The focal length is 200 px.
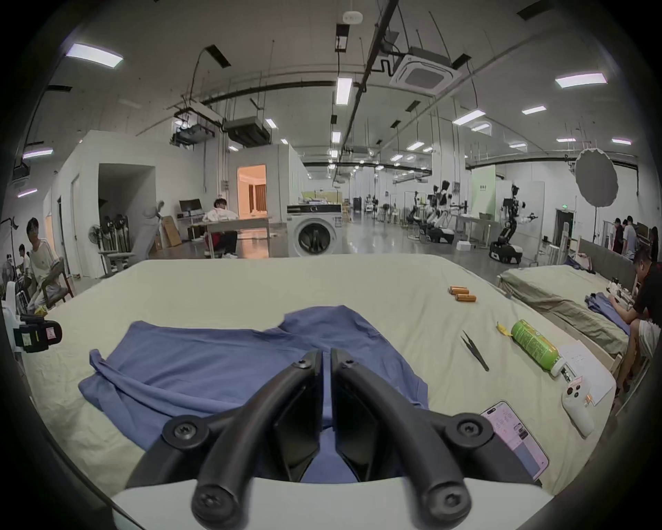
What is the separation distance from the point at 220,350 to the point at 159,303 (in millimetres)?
397

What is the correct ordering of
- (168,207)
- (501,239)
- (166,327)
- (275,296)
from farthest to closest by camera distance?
(168,207), (501,239), (275,296), (166,327)

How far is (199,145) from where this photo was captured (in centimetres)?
499.3

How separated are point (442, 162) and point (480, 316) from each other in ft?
23.607

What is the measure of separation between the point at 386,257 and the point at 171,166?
657.3cm

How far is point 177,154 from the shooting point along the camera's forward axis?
13.630 ft

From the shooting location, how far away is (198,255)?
354.7 centimetres

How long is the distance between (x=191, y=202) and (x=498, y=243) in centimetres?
799.4

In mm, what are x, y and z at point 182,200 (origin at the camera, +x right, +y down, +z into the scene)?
(-4657, -2030, 4767)

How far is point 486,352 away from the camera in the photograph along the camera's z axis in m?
0.309

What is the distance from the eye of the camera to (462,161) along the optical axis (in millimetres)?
5374

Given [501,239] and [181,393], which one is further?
[501,239]

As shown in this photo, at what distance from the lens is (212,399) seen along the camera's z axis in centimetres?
23.4

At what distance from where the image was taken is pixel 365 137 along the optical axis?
7.262 metres

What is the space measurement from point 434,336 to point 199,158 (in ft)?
25.672

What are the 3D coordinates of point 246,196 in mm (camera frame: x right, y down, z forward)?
(-3267, -2648, 6822)

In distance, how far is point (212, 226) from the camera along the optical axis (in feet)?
6.439

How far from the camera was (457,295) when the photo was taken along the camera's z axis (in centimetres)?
55.0

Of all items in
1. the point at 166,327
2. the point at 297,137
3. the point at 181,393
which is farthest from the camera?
the point at 297,137

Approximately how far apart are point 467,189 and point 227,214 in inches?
293.18

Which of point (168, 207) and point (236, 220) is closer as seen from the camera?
point (236, 220)

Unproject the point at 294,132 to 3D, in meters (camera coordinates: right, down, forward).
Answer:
(-1.549, -5.694, 7.083)

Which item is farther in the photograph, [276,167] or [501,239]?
[276,167]
